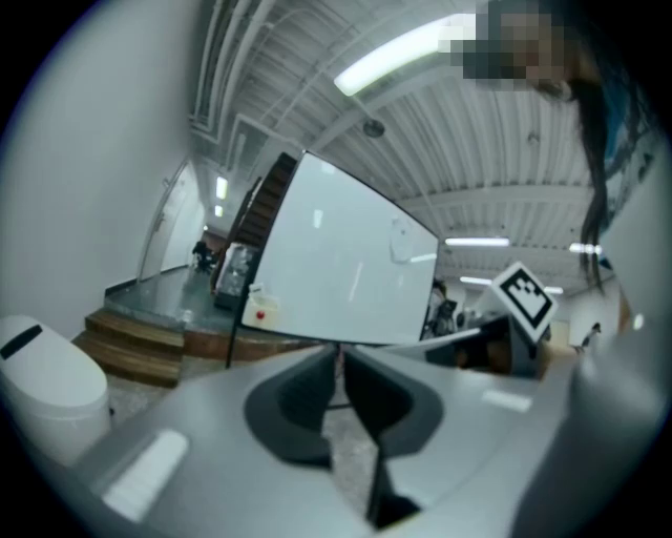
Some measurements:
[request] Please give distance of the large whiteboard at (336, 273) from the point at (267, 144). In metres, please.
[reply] It comes to 2.310 m.
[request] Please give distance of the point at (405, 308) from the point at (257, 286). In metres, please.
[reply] It comes to 0.914 m.
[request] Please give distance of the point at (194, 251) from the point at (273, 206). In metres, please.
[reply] It comes to 3.907 m.
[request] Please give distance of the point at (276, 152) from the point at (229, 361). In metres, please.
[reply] It comes to 2.590 m.
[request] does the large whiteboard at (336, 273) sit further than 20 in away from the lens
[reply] yep
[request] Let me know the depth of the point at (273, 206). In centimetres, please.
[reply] 271.4 cm, roughly.
